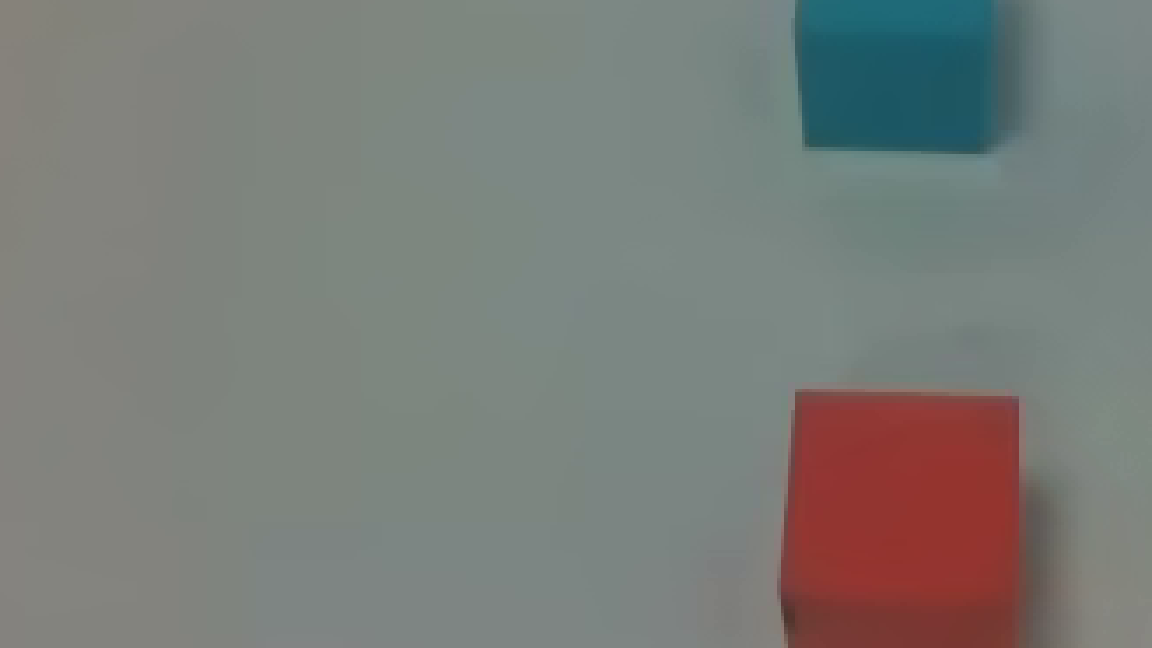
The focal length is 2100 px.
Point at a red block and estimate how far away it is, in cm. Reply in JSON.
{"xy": [898, 576], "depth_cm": 35.3}
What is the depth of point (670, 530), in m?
0.401
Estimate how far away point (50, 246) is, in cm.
45.0
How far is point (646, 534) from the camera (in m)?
0.400
